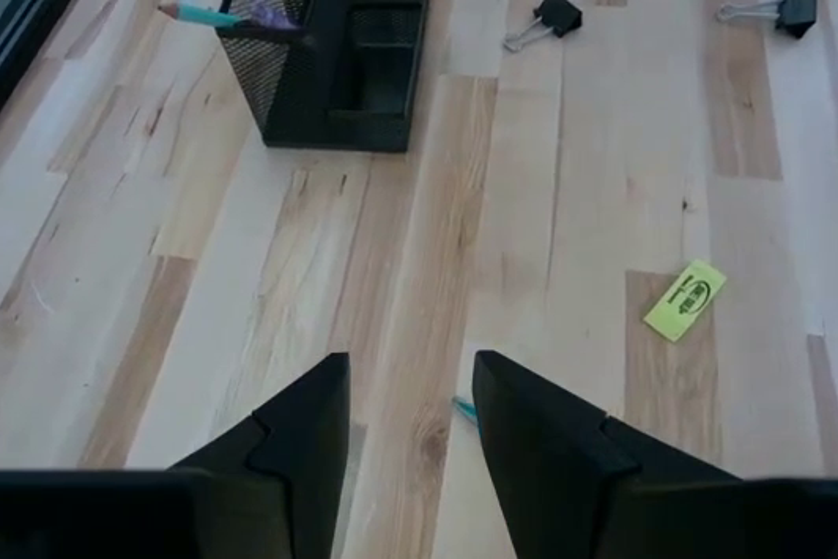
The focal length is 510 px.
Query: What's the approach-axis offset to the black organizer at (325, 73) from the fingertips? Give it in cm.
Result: 25.4
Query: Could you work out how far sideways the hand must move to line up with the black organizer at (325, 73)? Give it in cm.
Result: left by 3.9
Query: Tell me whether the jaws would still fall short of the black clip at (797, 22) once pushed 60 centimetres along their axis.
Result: No
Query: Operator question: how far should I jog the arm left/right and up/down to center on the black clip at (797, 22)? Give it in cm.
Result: right by 28.5, then up by 10.9
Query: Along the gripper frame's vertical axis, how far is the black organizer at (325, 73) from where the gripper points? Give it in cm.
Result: up by 7.4
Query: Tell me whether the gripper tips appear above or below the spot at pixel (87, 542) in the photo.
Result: Above
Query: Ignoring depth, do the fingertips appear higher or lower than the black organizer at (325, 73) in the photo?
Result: Lower
